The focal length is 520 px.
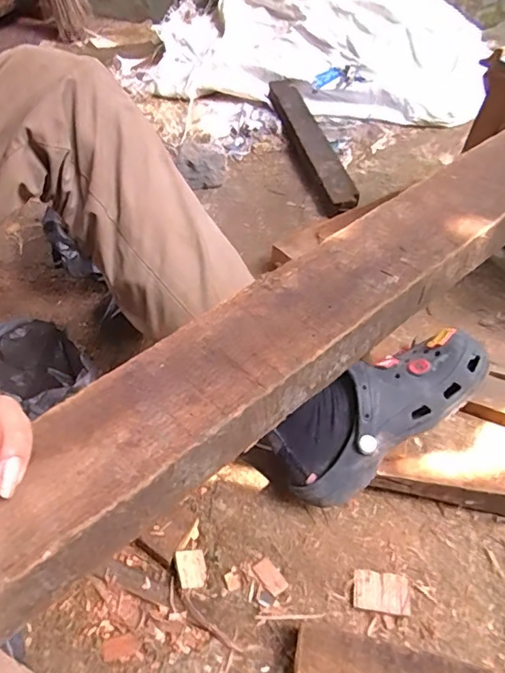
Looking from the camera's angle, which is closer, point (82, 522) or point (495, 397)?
point (82, 522)

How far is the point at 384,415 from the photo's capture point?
56.0cm

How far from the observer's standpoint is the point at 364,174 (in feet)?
3.443

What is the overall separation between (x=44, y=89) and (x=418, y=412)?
475mm

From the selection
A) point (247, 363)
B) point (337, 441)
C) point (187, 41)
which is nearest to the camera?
point (247, 363)

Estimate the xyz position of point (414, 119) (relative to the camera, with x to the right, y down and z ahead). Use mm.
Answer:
(348, -475, 1158)

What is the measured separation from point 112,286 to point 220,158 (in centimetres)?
56.9

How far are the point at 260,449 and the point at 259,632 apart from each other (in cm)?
20.7

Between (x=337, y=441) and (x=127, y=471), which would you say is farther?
(x=337, y=441)

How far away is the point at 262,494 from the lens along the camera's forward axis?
634 millimetres

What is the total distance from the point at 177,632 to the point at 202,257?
1.265 ft

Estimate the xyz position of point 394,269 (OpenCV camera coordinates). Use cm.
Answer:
(7.8, -3.8, 30.1)

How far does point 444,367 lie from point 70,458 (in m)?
0.447

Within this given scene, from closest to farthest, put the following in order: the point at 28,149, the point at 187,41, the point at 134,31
the point at 28,149
the point at 187,41
the point at 134,31

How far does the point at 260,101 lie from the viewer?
120.8 centimetres

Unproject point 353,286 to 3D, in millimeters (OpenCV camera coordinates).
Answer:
(54, -28, 290)

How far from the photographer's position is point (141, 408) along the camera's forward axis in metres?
0.230

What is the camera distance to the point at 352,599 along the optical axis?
56.6 centimetres

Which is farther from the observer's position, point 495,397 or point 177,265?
point 495,397

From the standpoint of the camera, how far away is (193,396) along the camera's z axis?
236 millimetres

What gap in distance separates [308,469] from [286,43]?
1081 mm

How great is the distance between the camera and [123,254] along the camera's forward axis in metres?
0.488

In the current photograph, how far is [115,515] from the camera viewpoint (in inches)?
7.96
